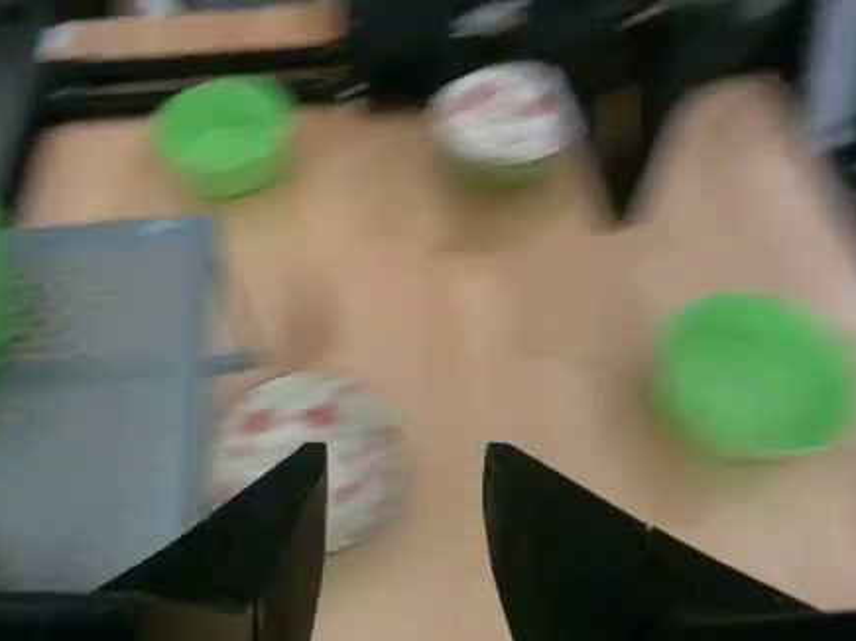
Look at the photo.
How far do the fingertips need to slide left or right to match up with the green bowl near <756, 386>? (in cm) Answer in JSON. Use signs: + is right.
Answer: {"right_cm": 28.2}
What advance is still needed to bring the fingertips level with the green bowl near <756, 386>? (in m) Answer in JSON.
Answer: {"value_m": 0.321}
